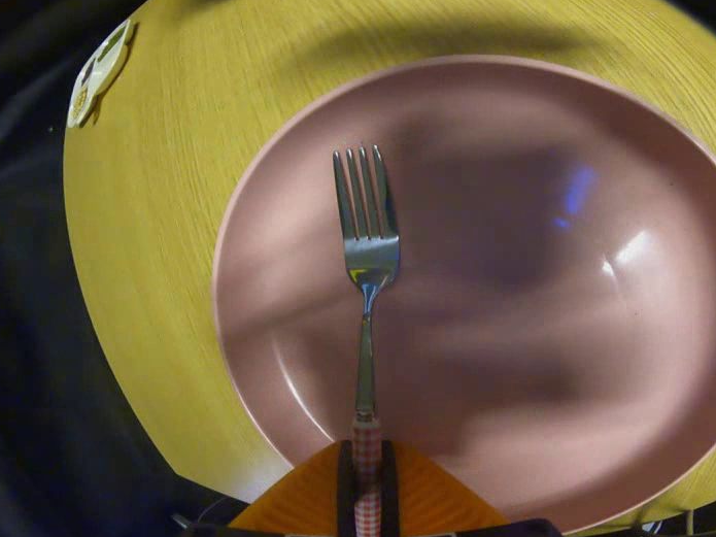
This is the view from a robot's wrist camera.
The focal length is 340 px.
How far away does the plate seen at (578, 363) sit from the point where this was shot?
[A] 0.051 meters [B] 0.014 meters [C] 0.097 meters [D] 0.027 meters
C
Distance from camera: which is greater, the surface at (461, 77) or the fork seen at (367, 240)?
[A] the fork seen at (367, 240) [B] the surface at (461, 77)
A
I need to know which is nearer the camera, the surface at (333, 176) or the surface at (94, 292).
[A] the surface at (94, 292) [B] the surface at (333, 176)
B
